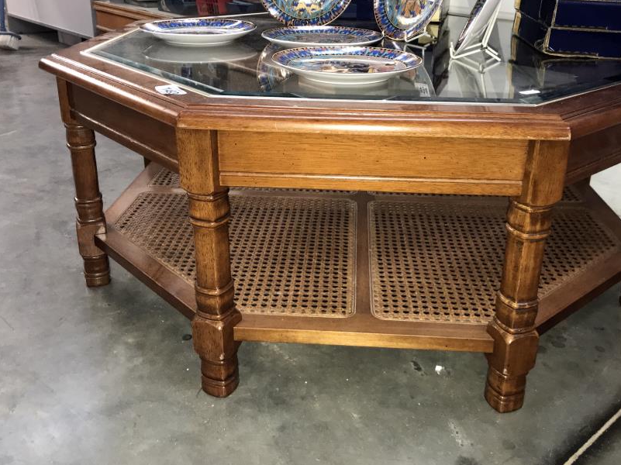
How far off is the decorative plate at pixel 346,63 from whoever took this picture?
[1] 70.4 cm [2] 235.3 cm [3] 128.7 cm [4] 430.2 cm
3
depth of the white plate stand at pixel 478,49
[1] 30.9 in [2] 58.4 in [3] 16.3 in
2
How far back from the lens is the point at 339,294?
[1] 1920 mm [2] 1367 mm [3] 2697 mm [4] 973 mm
2
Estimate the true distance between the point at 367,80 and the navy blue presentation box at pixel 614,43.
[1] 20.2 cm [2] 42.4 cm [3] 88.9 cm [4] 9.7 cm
2
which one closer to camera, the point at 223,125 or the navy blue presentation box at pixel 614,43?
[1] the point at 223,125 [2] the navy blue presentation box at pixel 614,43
1
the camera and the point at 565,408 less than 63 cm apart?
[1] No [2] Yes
1
